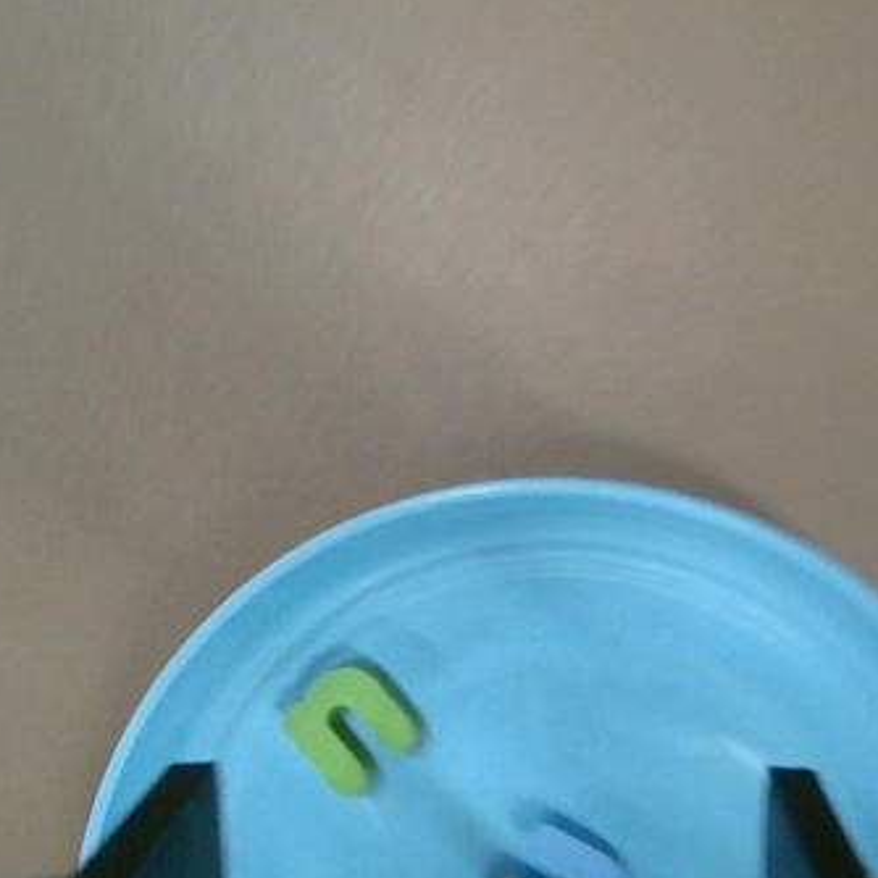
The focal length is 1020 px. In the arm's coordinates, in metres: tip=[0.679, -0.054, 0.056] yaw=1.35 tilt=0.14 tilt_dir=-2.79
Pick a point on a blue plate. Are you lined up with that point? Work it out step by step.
Blue plate: at (758, 645)
Going straight down, the gripper lands at: (528, 744)
Offset right in the picture ≈ 0.049 m
Offset up in the picture ≈ 0.022 m
Picture right, in the arm's axes = (cos(yaw), sin(yaw)) = (cos(1.35), sin(1.35)) = (0.219, 0.976)
Picture up, in the arm's axes = (-sin(yaw), cos(yaw)) = (-0.976, 0.219)
Move = offset right * picture right + offset up * picture up = 0.049 * (0.219, 0.976) + 0.022 * (-0.976, 0.219) = (-0.011, 0.053) m
Goal = tip + move = (0.679, -0.054) + (-0.011, 0.053) = (0.668, -0.001) m
Length of the move = sqrt((-0.011)^2 + 0.053^2) = 0.054 m
Lined up (within 0.02 m)? 0.054 >= 0.02, so no
